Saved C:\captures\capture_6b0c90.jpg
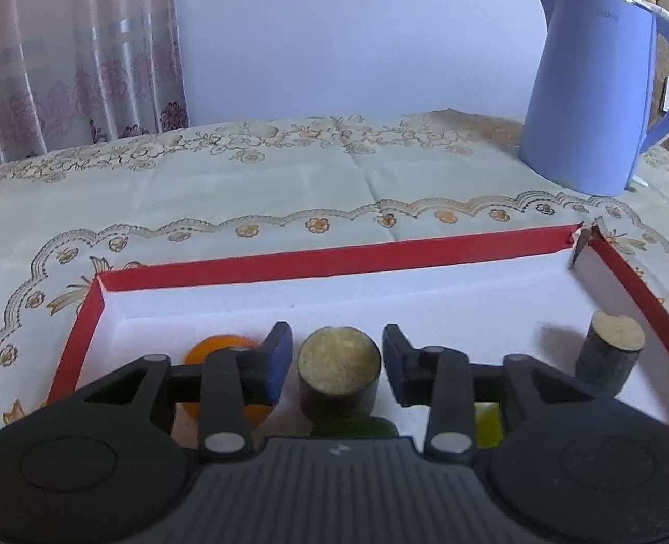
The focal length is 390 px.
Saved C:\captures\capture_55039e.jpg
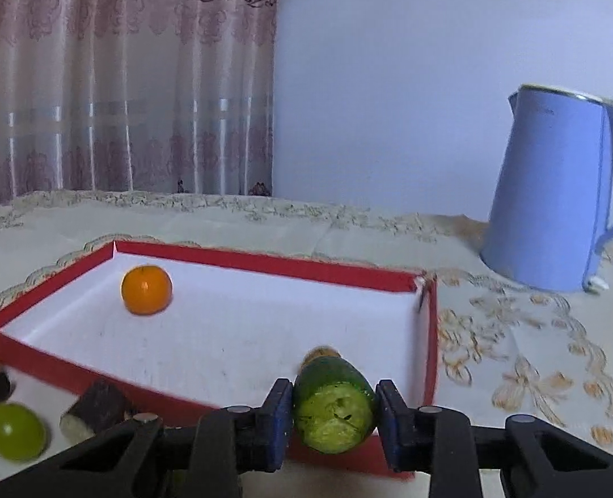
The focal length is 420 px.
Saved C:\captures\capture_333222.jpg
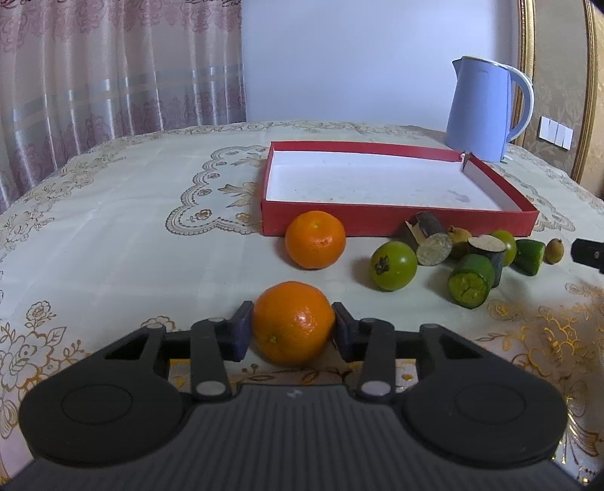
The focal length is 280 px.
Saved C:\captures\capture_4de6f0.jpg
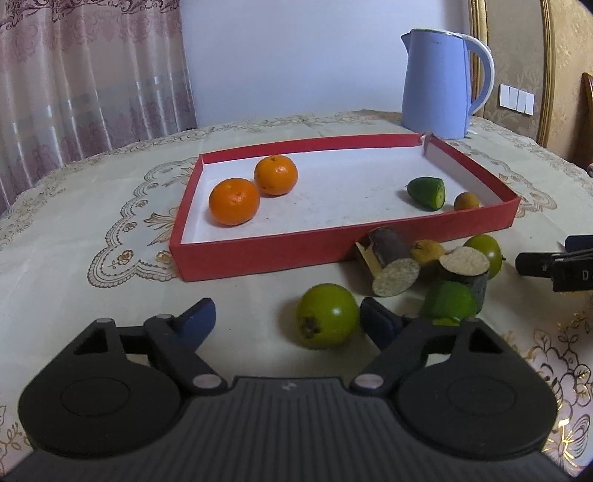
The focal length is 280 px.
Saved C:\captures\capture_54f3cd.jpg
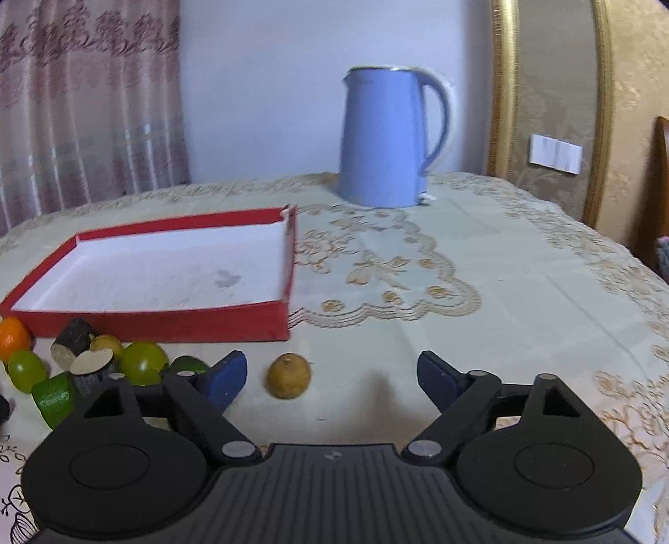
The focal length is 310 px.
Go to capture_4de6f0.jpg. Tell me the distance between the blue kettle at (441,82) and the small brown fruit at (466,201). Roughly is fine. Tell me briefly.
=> Close to 358 mm.
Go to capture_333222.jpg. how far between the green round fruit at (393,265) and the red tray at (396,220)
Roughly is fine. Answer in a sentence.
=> My estimate is 70 mm.
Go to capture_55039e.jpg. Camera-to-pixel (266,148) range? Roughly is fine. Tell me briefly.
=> 1447 mm, roughly.
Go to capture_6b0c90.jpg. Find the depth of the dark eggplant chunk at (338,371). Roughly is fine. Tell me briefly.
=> Approximately 141 mm.
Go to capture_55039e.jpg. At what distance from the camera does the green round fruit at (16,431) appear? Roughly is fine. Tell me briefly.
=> Estimated at 174 mm.
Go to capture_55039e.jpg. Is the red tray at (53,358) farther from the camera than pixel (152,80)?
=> No.
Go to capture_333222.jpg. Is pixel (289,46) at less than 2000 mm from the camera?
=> Yes.
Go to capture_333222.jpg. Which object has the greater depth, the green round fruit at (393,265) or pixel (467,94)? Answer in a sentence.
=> Pixel (467,94) is the more distant one.
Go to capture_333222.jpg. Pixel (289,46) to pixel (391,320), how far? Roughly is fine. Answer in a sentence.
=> It's about 1282 mm.
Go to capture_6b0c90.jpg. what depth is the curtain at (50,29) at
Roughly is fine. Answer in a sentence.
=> It's 549 mm away.
